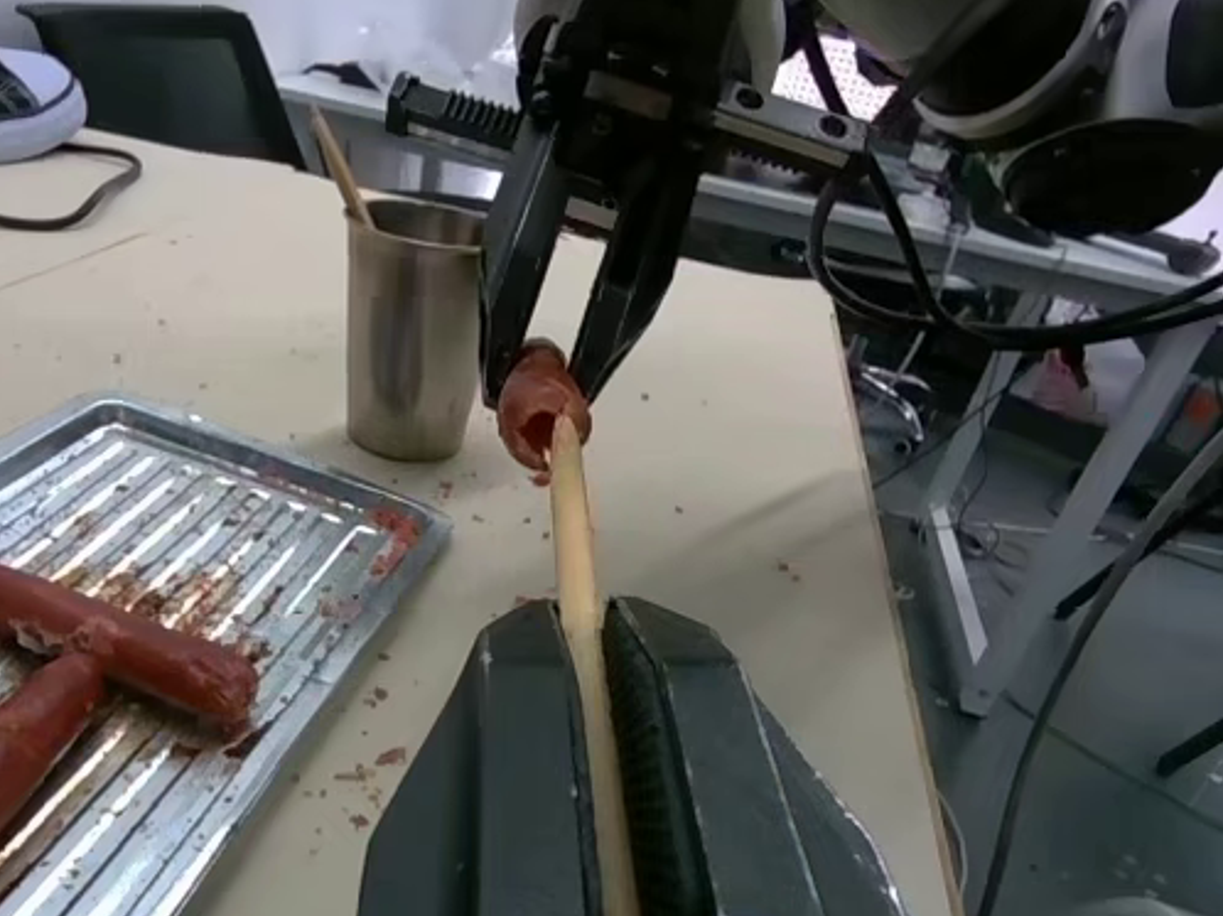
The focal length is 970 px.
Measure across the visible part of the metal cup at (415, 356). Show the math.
Real span ~ 10.1 cm
Edges: (415, 202), (415, 460)
Span in the image = 460 - 202 = 258 px
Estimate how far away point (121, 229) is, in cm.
60.3
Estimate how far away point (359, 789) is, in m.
0.24
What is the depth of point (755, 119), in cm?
21.1
